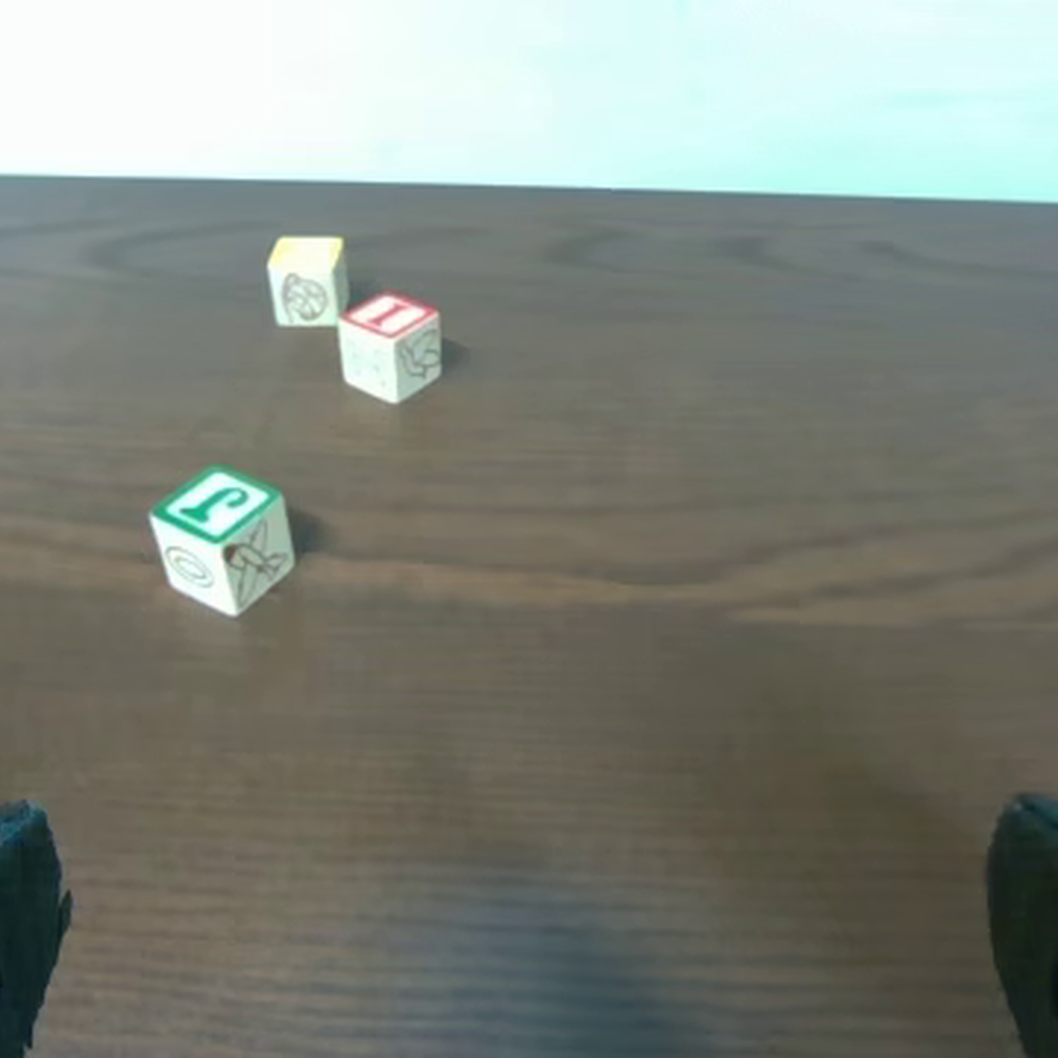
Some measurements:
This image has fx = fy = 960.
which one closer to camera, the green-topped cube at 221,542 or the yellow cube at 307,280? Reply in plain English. The green-topped cube is closer to the camera.
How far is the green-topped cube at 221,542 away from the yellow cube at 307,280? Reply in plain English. Looks like 7.0 inches.
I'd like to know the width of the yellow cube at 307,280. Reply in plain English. I'd put it at 1.3 inches.
